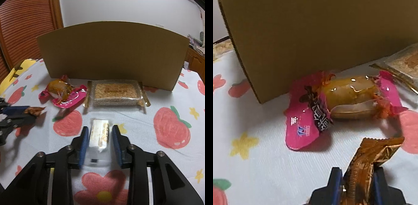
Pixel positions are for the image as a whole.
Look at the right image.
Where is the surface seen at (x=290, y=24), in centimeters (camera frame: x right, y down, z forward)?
(-2.5, -6.9, 15.8)

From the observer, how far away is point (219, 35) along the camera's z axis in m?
1.719

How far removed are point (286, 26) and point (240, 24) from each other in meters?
0.042

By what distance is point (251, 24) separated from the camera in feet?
0.474

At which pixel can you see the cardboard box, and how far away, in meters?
(342, 21), 0.174 meters

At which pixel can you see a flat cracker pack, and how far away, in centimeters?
(417, 65), 18.6 centimeters

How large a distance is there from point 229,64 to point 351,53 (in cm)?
21.1

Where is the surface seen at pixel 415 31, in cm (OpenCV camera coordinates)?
(13.0, -10.2, 21.8)

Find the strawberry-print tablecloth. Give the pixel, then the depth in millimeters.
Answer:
(268, 167), 149 millimeters

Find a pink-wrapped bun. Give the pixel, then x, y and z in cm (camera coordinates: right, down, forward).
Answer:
(348, 100), at (2.6, -0.2, 14.7)

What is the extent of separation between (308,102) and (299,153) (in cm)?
5.5

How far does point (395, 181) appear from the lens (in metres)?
0.120

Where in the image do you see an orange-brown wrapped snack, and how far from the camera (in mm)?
(363, 182), 100 mm

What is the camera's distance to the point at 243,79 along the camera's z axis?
252 mm

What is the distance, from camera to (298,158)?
0.150 metres

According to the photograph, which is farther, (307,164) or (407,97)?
(407,97)

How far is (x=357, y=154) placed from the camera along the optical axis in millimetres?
116

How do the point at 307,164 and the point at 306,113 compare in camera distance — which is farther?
the point at 306,113

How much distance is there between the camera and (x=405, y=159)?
130 mm

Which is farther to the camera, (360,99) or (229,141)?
(229,141)

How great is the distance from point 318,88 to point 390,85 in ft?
0.232

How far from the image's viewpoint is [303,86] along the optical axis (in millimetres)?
201
